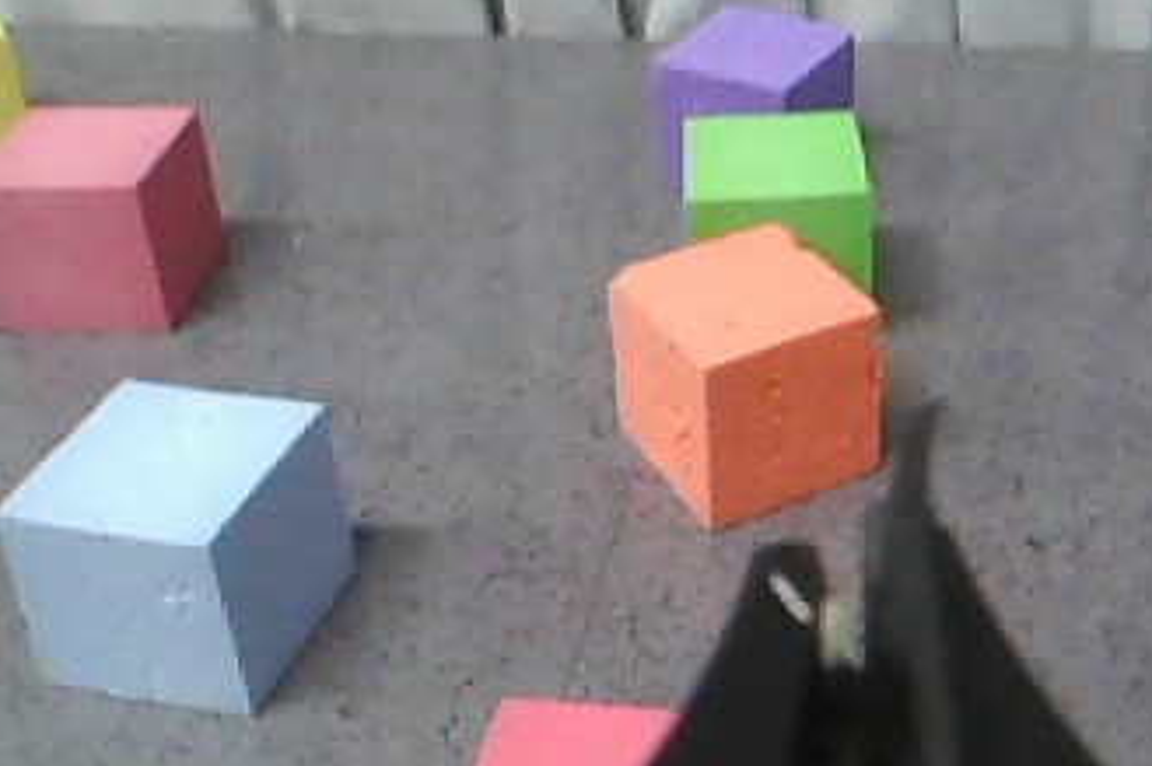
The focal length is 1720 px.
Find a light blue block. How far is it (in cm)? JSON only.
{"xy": [180, 543], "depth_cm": 42.3}
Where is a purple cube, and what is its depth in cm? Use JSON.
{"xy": [747, 61], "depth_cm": 66.0}
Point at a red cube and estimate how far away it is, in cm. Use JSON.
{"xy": [92, 218], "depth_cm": 58.4}
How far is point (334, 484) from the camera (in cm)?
48.1
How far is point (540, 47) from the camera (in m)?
0.81
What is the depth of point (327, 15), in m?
0.84
